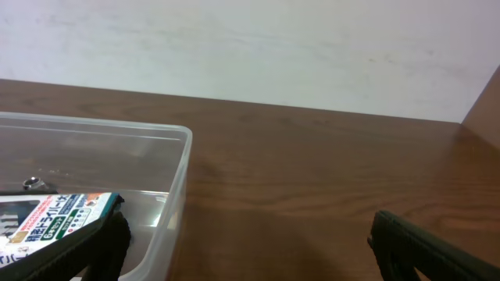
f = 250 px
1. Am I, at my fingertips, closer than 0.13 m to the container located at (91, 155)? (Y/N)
N
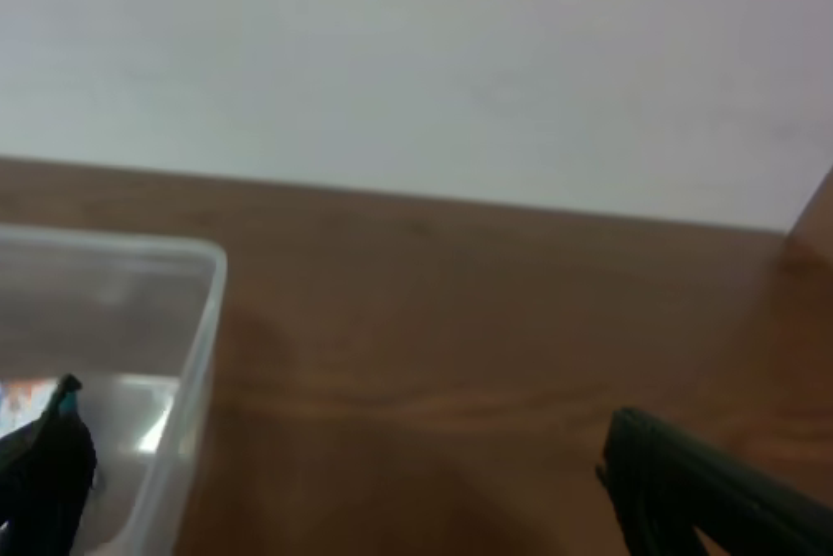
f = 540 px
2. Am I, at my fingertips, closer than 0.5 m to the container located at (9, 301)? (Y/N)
Y
